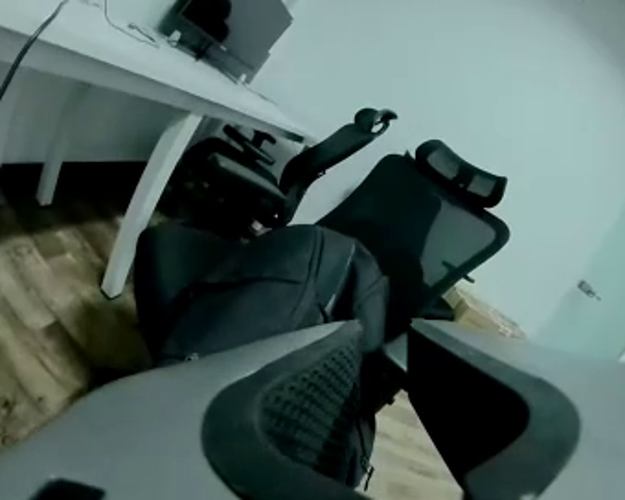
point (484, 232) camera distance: 2.6 feet
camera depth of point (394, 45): 4.9 feet
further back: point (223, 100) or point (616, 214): point (616, 214)
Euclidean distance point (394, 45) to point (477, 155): 3.3 feet
